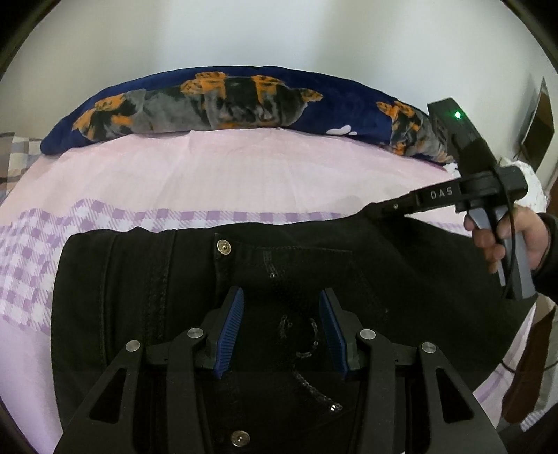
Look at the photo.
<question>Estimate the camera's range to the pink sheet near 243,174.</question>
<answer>9.8 inches</answer>
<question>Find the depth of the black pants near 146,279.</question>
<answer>4.4 inches</answer>
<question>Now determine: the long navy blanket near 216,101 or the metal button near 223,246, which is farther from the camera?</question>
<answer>the long navy blanket</answer>
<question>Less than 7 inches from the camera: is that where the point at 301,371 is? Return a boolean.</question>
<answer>true</answer>
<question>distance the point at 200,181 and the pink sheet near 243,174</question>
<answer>2.1 inches</answer>
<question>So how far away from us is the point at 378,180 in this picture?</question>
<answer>12.6 inches</answer>
